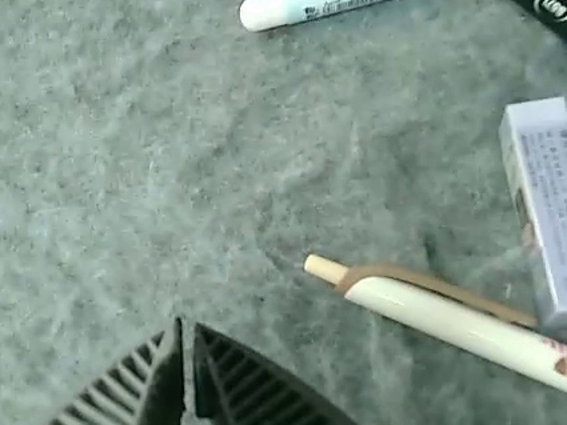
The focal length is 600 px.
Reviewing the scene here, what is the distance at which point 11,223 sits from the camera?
0.20 m

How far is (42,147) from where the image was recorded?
0.678 feet

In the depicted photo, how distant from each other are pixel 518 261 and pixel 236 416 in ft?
0.34

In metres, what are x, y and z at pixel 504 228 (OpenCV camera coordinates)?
(0.062, 0.005, 0.175)

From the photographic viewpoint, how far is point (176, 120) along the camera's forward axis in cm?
20.1

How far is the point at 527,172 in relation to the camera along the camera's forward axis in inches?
6.46

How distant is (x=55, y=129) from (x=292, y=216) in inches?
3.60

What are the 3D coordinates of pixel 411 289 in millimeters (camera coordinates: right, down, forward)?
(34, 21, 164)

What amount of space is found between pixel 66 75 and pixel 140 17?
0.03 m

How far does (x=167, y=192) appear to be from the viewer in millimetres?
192

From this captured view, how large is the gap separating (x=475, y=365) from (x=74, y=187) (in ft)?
0.45

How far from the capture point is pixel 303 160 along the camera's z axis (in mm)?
191

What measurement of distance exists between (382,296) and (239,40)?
10.3 cm

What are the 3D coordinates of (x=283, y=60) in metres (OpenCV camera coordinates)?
(0.000, -0.051, 0.204)

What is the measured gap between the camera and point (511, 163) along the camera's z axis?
173mm

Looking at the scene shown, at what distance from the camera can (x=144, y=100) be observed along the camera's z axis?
0.21m

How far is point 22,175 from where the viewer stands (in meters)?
0.20

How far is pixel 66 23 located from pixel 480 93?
0.15m
